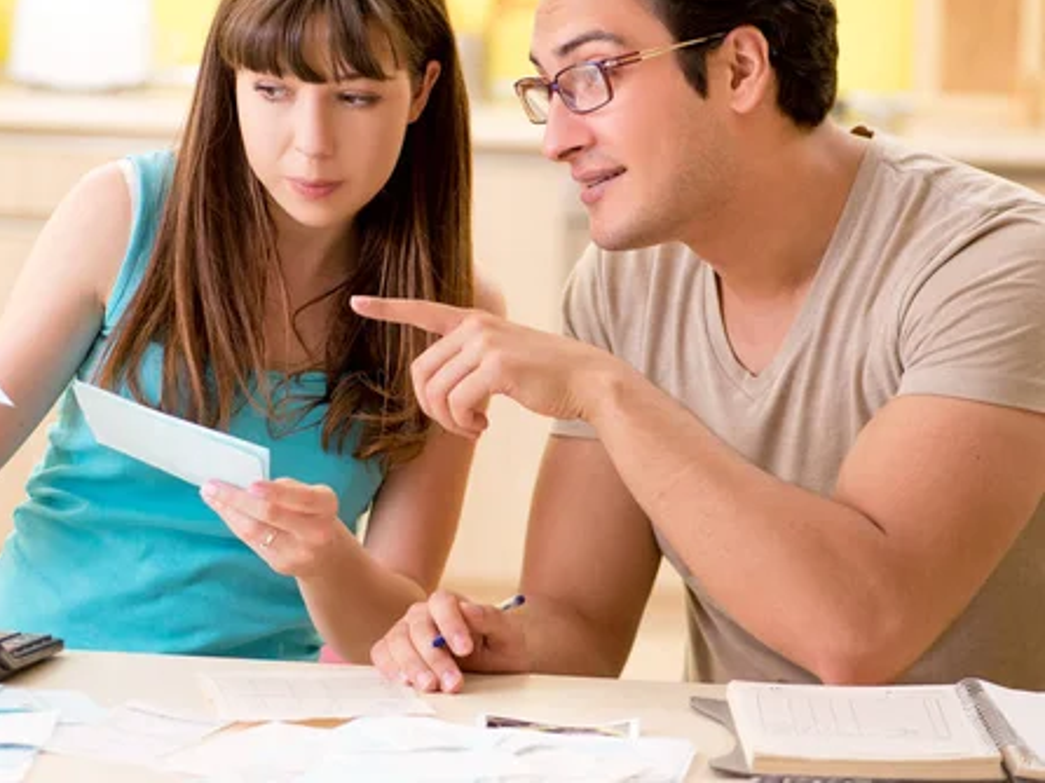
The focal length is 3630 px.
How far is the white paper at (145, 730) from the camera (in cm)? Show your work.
Edges: (45, 748), (223, 726)
Real size ≈ 16.2 cm
Size in pixels = √((223 - 45)² + (748 - 726)²) = 179 px
Depth = focal length × real size / size in pixels = 3630 × 16.2 / 179 = 328.5 cm
